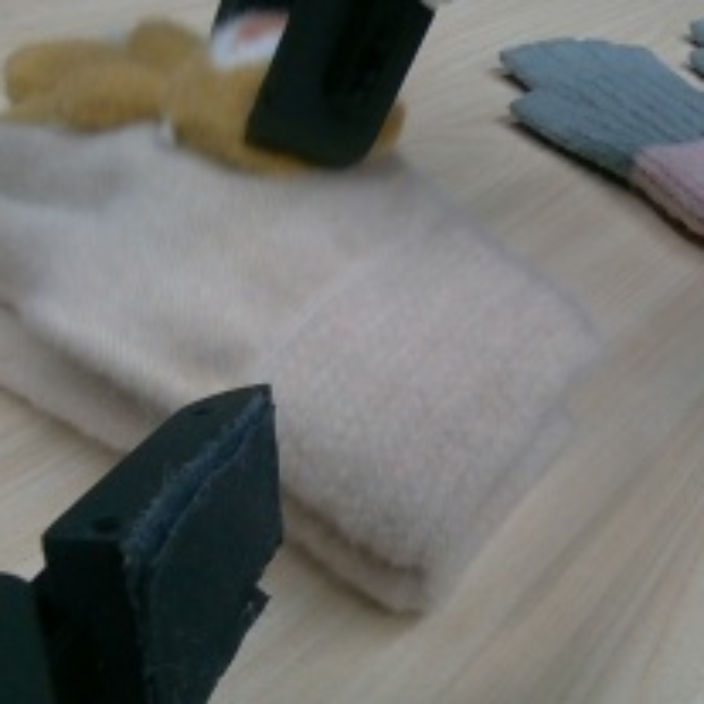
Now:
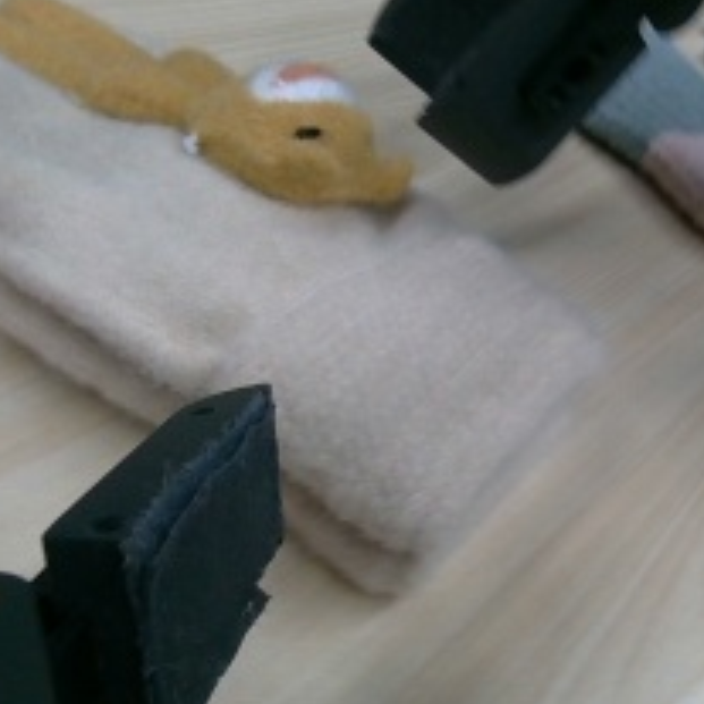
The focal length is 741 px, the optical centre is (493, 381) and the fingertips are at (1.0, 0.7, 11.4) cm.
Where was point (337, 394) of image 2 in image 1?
[340, 426]
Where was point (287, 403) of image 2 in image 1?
[293, 436]
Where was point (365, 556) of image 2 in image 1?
[384, 576]
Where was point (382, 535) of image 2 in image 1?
[391, 554]
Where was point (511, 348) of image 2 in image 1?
[508, 357]
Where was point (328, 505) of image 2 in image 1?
[340, 530]
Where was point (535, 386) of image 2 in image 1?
[532, 396]
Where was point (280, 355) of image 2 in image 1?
[285, 388]
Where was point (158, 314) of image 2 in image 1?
[166, 355]
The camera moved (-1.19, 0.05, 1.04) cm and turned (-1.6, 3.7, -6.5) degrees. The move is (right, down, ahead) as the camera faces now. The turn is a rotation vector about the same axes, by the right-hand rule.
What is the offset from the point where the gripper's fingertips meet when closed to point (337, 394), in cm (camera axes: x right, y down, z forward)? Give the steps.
Same point in image 1: (340, 426)
Lens distortion: small
With the camera's turn undone = (340, 426) rotated by (1.6, -3.7, 6.5) degrees = (287, 385)
Disparity in x = 287 - 337 = -50 px
Pixels from centre = 287 - 493 = -206 px
Depth = (focal length * move right - pixels from centre * move ahead) / disparity = (741 * (-1.19) - (-206) * 1.04) / (-50) = (-881.79 - (-214.24)) / (-50) = -667.55 / (-50) = 13.4 cm
Right of the camera = (x - centre x) * depth / focal length = (337 - 493) * 13.4 / 741 = -2.8 cm
Down from the camera = (y - centre y) * depth / focal length = (394 - 381) * 13.4 / 741 = 0.2 cm
From the fingertips = (right, down, depth) - fingertips = (-2.8, 0.2, 13.4) - (1.0, 0.7, 11.4) = (-3.8, -0.5, 2.0) cm
Would closing now pinch that exact spot? no
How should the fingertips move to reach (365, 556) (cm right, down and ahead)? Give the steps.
Same point in image 1: (384, 576)
Lens distortion: small
With the camera's turn undone = (384, 576) rotated by (1.6, -3.7, 6.5) degrees = (315, 540)
Disparity in x = 315 - 365 = -50 px
Pixels from centre = 315 - 493 = -178 px
Depth = (focal length * move right - pixels from centre * move ahead) / disparity = (741 * (-1.19) - (-178) * 1.04) / (-50) = (-881.79 - (-185.12)) / (-50) = -696.67 / (-50) = 13.9 cm
Right of the camera = (x - centre x) * depth / focal length = (365 - 493) * 13.9 / 741 = -2.4 cm
Down from the camera = (y - centre y) * depth / focal length = (556 - 381) * 13.9 / 741 = 3.3 cm
From the fingertips = (right, down, depth) - fingertips = (-2.4, 3.3, 13.9) - (1.0, 0.7, 11.4) = (-3.4, 2.6, 2.5) cm
Would closing now pinch that exact spot? no
